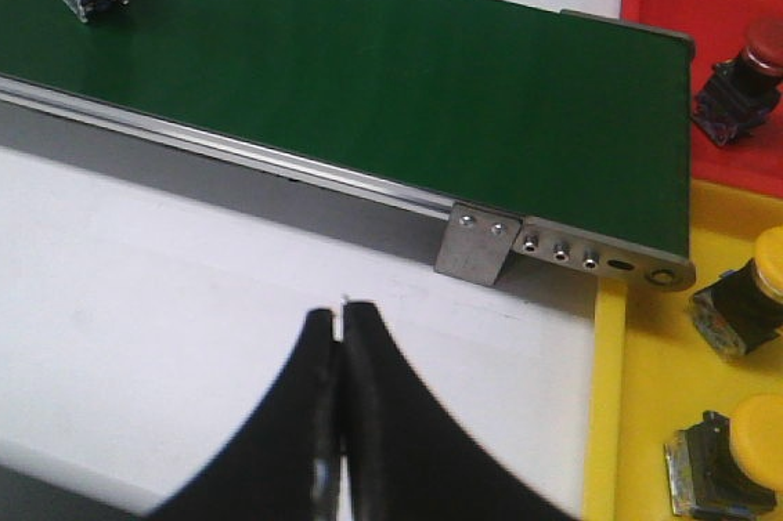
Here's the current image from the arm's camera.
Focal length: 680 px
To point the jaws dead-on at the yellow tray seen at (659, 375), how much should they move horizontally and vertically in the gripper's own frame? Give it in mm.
161 to the right / 150 down
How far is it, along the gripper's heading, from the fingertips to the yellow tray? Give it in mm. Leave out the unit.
197
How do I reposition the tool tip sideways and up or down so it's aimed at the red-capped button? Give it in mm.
240 to the right / 9 up
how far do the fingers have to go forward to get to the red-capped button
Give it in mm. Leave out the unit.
300
